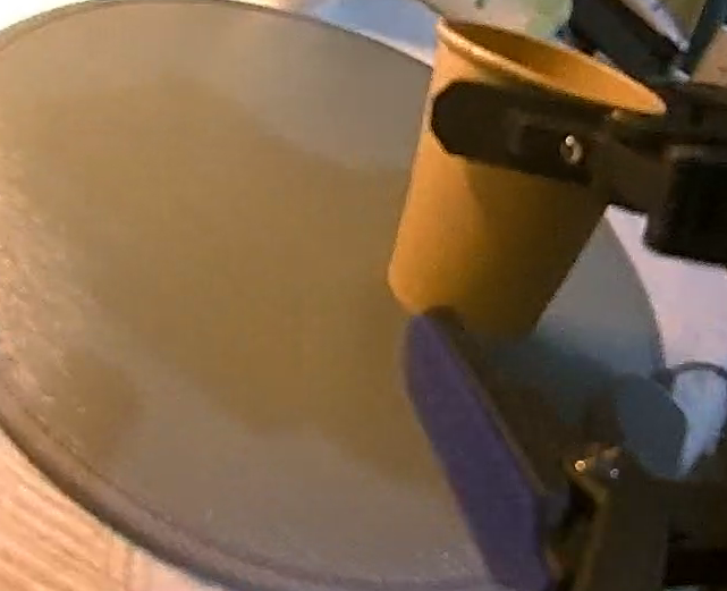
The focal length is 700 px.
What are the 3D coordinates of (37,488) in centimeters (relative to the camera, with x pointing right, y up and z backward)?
(-6.9, -4.6, -14.0)

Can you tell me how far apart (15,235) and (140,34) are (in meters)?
0.15

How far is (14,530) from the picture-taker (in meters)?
0.13

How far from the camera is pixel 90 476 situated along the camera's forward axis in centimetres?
14.7

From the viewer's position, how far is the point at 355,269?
9.31 inches

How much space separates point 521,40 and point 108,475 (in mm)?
174

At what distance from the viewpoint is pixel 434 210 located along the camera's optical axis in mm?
198

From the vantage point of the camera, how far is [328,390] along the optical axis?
7.71 inches

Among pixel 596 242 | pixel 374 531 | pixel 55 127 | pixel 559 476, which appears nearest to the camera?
pixel 559 476

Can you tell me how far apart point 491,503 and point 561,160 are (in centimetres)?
8.1

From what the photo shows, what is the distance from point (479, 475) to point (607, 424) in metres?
0.14

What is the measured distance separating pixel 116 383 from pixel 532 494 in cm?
11.5

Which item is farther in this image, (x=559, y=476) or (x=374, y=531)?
(x=374, y=531)

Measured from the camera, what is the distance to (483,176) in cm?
18.3

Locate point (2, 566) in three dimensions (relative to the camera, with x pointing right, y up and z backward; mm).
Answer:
(-70, -61, -125)

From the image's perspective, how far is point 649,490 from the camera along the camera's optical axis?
84mm

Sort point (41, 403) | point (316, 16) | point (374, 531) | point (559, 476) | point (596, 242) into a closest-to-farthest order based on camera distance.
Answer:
1. point (559, 476)
2. point (41, 403)
3. point (374, 531)
4. point (596, 242)
5. point (316, 16)

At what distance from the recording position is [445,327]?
120 millimetres

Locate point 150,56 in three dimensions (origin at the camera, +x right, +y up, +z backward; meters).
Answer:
(-0.090, 0.102, -0.274)

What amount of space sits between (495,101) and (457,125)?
0.037 feet

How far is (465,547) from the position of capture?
18.2 centimetres

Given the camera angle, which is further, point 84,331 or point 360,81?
point 360,81

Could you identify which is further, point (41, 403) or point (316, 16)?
point (316, 16)
